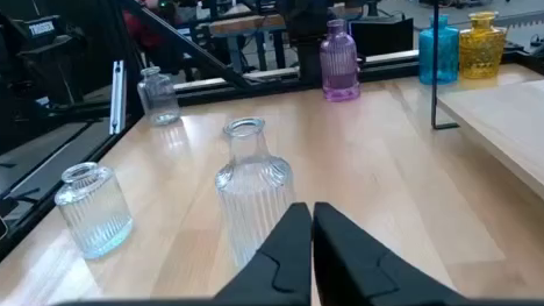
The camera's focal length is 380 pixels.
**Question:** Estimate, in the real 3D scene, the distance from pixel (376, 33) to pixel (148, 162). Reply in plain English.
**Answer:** 7.8 ft

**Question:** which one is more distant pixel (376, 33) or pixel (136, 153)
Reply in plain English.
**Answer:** It would be pixel (376, 33).

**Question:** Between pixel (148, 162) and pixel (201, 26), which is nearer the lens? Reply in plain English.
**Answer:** Pixel (148, 162), I think.

